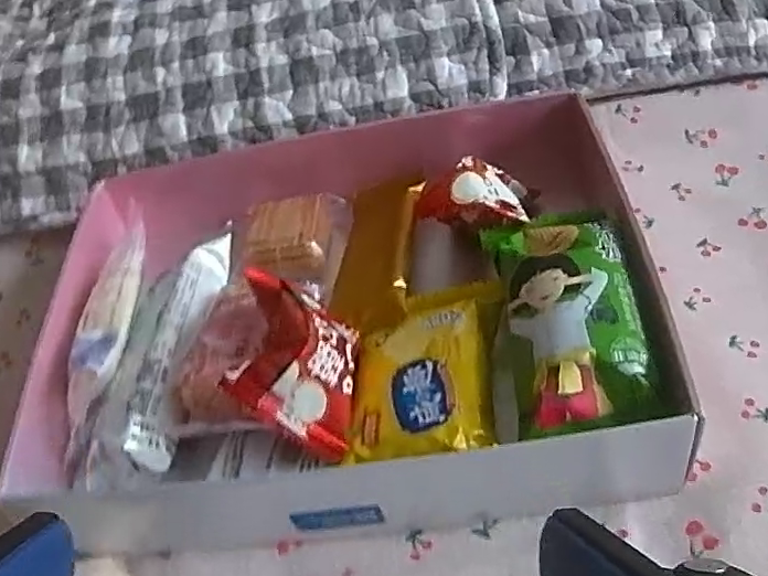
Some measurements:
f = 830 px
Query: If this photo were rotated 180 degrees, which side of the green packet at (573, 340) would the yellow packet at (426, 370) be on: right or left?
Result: Right
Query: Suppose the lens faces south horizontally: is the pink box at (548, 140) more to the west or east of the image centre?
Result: West
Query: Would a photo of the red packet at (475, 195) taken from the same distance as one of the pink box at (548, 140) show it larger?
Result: No
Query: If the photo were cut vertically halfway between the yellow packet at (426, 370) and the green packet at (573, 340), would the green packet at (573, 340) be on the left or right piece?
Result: Right
